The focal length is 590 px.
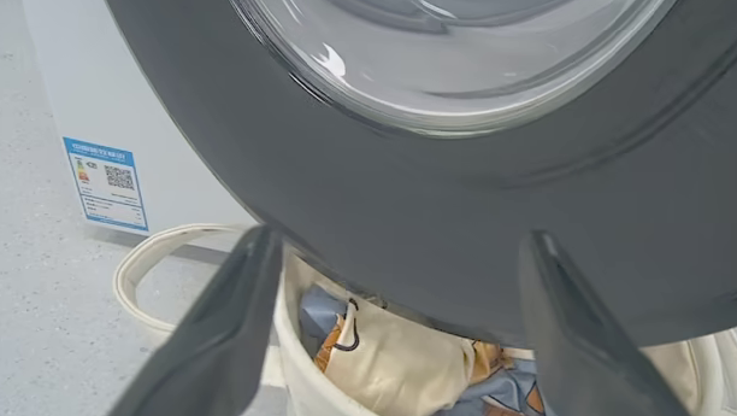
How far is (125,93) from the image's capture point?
20.42 inches

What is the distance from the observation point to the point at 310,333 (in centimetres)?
38.8

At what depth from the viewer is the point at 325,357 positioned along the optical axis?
0.376m

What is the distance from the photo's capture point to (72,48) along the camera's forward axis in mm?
497

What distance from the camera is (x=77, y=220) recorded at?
0.706 meters

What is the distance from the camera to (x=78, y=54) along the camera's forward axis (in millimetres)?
501

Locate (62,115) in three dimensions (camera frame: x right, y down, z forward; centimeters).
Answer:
(-27.4, -8.4, 55.1)

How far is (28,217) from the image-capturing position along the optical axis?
2.303 ft

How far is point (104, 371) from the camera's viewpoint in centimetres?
57.4

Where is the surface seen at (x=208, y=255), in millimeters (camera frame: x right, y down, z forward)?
(-169, 50, 654)

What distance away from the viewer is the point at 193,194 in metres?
0.594

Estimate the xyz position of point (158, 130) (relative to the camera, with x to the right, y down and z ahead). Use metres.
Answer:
(-0.186, -0.069, 0.542)
